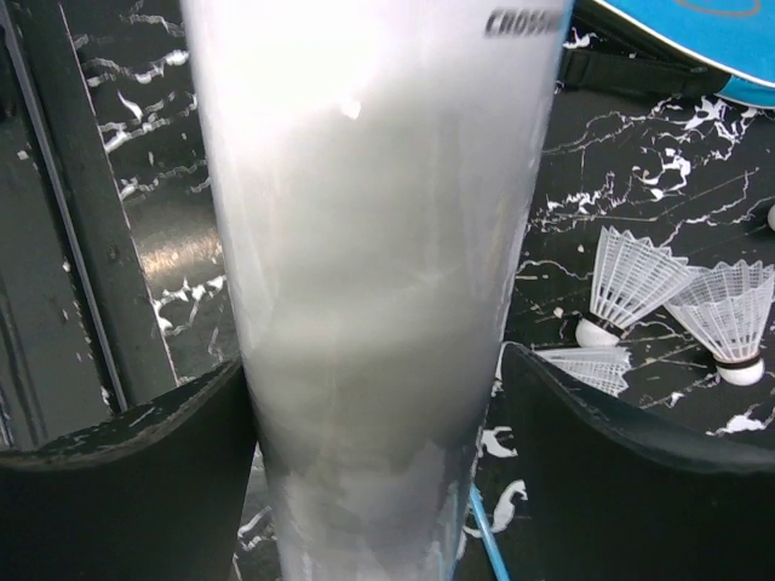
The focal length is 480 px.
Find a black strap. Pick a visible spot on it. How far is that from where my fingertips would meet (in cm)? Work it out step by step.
Where the fingertips would meet: pixel (386, 357), depth ≈ 14.9 cm
Black strap: pixel (585, 69), depth ≈ 34.5 cm
Forward = object depth - fingertip depth = 34.5 - 14.9 = 19.6 cm
Right of the fingertips ≈ 14.4 cm
Down from the fingertips ≈ -18.6 cm
Distance = √(forward² + right² + down²) = √(19.6² + 14.4² + (-18.6)²) = 30.6 cm
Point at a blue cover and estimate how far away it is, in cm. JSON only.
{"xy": [728, 35], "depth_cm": 33.5}
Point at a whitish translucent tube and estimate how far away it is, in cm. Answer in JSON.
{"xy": [375, 127], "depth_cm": 6.1}
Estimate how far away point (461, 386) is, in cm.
9.3
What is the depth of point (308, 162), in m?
0.064
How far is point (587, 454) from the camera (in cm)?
8.5
